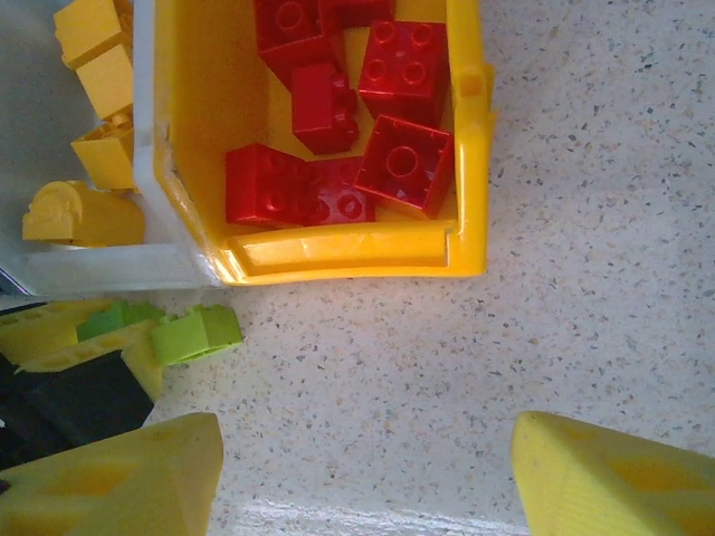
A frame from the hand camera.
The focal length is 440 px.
**Question:** Distance of the spot at (346, 60) relative to the yellow bin at (475, 168)? (Unit: centimeters) Return JSON.
**Answer:** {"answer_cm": 12.1}

**Question:** i need the depth for the yellow bin at (475, 168)
(Unit: centimeters) Return JSON.
**Answer:** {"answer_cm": 14.1}

**Question:** Depth estimate for the spot at (173, 295), please. (Unit: centimeters) Return JSON.
**Answer:** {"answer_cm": 25.1}

